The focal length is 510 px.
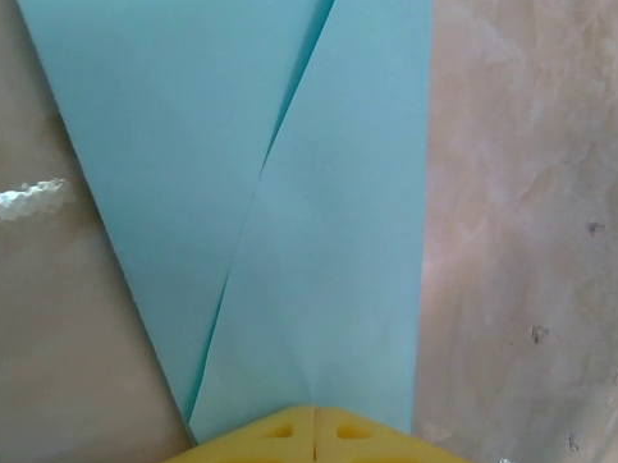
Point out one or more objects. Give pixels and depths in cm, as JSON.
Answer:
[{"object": "folded turquoise paper", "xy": [293, 192], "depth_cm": 8.6}, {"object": "table", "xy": [549, 192], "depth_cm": 15.7}]

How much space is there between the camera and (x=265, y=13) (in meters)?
0.081

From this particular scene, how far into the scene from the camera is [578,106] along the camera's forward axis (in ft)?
0.550

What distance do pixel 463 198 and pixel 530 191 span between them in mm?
36

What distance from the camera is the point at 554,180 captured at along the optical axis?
0.158m

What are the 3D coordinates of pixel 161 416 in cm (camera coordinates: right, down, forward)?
(-2.2, 2.8, 7.5)

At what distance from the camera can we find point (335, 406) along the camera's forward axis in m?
0.097

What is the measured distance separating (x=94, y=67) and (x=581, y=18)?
0.161 metres

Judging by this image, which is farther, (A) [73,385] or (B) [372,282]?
(B) [372,282]

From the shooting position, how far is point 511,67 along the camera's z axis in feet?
0.449

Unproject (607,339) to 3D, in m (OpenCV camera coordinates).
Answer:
(0.119, 0.043, 0.198)

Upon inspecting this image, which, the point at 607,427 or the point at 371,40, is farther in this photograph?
the point at 607,427

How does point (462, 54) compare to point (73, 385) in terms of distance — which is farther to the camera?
point (462, 54)

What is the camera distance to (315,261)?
0.091m

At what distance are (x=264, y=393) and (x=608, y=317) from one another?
17.0 centimetres

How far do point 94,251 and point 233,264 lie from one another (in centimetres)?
2.1

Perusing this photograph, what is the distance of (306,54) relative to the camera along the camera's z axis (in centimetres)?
8.6

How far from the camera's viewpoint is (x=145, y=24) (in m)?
0.068
